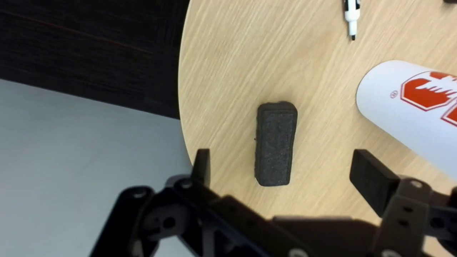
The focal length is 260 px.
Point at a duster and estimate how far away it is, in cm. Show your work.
Pixel: (276, 142)
Edge pixels: (273, 186), (277, 102)
Apparent size = √((277 − 273)² + (186 − 102)²) = 84 px
Actual size ≈ 12.4 cm
Depth = focal length × actual size / apparent size = 260 × 12.4 / 84 = 38.4 cm
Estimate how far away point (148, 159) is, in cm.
73.5
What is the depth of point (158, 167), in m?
0.718
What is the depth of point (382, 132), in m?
0.403
